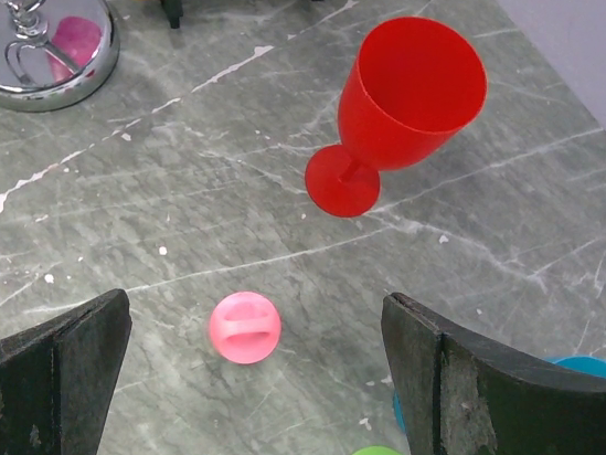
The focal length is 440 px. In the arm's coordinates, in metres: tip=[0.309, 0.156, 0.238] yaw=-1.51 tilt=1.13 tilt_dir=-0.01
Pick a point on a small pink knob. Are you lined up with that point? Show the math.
Small pink knob: pixel (245, 321)
Going straight down, the gripper lands at: (240, 319)
Offset right in the image ≈ 0.003 m
Offset up in the image ≈ -0.001 m
Image right, in the arm's axes = (cos(yaw), sin(yaw)) = (cos(-1.51), sin(-1.51)) = (0.061, -0.998)
Image up, in the arm's axes = (-sin(yaw), cos(yaw)) = (0.998, 0.061)
Move = offset right × image right + offset up × image up = 0.003 × (0.061, -0.998) + (-0.001) × (0.998, 0.061) = (-0.001, -0.003) m
Goal = tip + move = (0.309, 0.156) + (-0.001, -0.003) = (0.308, 0.153) m
Distance to move = √((-0.001)² + (-0.003)²) = 0.003 m
Lined up (within 0.02 m)? 0.003 < 0.02, so yes
